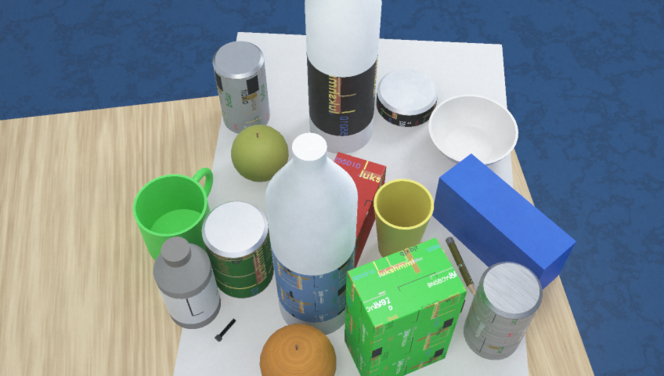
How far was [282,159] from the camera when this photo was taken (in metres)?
0.976

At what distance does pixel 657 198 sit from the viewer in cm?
206.0

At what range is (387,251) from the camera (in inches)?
36.31

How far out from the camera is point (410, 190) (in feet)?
2.957

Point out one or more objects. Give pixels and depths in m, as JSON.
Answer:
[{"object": "can", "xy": [239, 248], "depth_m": 0.831}]

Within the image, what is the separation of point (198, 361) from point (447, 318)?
0.976 feet

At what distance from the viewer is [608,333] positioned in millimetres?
1843

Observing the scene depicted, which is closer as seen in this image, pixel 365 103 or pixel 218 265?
pixel 218 265

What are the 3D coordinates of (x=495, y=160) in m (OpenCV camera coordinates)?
(0.211, -0.035, 0.985)

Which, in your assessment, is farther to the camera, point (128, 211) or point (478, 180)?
point (128, 211)

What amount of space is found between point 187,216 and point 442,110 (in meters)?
0.373

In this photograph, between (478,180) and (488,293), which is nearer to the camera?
(488,293)

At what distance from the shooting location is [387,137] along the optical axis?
1055 mm

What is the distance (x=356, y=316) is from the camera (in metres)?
0.771

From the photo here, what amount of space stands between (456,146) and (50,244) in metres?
0.546

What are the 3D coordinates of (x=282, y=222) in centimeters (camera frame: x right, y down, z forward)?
(-4.6, 3.1, 70.1)

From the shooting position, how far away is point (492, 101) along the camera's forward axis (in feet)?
3.417

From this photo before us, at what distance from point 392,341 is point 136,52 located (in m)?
1.827
